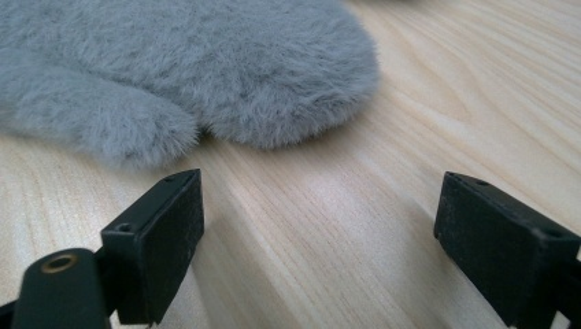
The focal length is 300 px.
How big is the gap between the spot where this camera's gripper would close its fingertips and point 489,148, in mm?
73

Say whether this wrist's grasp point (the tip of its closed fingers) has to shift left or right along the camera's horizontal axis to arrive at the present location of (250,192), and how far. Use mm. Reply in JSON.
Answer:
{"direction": "left", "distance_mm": 24}

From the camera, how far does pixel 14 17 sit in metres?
0.11

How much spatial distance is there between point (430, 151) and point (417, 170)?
1.1cm

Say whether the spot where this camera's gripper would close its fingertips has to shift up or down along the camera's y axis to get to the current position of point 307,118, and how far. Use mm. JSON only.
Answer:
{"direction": "up", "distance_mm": 23}

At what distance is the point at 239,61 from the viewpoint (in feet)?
0.34

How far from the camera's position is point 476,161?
0.382 feet

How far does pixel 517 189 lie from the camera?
0.11 m

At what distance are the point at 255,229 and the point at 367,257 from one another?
39 mm

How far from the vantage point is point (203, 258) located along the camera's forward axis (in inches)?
3.90

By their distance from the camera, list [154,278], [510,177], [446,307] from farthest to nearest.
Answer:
[510,177] > [446,307] > [154,278]

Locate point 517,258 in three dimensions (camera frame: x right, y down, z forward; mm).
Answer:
(44, 18, 57)

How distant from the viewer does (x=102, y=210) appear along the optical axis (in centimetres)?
10.7

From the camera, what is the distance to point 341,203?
0.356 feet

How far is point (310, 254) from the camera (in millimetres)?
100

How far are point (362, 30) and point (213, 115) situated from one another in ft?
0.22

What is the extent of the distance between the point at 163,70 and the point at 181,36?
0.045 ft

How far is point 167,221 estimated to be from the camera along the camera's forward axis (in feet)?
0.23

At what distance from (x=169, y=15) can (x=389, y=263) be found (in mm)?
115

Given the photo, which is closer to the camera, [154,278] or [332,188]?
[154,278]

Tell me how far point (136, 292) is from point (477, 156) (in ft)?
0.41

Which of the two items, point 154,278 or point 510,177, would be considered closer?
point 154,278

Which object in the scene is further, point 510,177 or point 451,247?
point 510,177

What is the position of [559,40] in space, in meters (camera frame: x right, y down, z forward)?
(0.137, -0.063, 0.150)

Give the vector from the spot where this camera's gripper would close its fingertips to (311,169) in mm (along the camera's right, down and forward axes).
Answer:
(0, -5, 3)

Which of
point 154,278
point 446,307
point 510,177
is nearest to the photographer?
point 154,278

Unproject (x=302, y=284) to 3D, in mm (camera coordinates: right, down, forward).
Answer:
(4, 39, 95)
